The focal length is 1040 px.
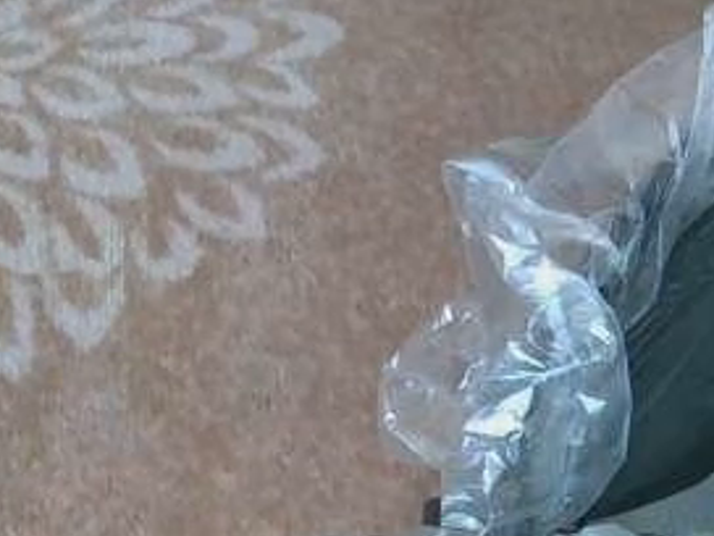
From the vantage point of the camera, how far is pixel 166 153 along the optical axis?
1.924 feet

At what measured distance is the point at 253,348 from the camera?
52.1 centimetres

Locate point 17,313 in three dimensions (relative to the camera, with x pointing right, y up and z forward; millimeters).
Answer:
(-167, -23, 528)

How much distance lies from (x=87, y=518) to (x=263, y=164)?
21.6cm

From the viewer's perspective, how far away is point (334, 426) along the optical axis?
1.642 feet

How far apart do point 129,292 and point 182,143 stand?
10.1 centimetres

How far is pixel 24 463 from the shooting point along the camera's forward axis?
19.08 inches

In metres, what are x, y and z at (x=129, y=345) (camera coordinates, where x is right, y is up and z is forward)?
(-0.110, -0.038, 0.520)

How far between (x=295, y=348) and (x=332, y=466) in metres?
0.065

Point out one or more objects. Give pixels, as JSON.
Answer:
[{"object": "bag", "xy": [505, 398]}]

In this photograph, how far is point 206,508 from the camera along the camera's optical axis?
47.6cm

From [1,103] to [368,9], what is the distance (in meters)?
0.226

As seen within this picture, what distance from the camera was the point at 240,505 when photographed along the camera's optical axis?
1.566 ft

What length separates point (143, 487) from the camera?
0.480 m

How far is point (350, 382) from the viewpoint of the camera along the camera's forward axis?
0.514m
